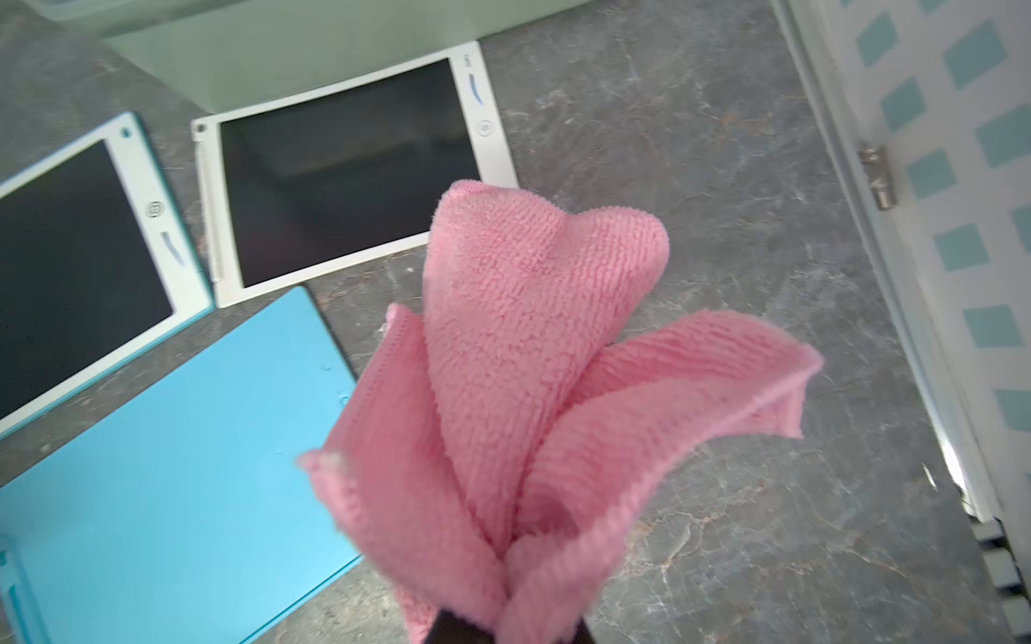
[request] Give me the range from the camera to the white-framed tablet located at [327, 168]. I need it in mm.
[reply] 303
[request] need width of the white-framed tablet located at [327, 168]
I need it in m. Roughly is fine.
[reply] 0.15
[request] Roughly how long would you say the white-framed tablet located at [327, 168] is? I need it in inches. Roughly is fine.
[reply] 10
